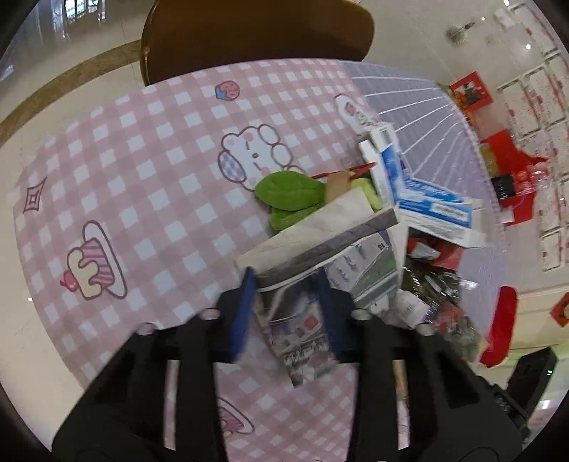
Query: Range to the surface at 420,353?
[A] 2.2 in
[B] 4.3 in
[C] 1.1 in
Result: [A]
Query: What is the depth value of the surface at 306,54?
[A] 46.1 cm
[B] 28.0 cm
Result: [B]
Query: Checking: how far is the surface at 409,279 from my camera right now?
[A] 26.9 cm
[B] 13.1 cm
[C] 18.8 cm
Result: [C]
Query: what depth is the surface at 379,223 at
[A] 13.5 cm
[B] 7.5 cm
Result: [A]
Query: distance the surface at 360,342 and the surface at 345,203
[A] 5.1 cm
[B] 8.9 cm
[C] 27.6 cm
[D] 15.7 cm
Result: [B]
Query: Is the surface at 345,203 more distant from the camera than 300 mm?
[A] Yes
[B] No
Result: [B]
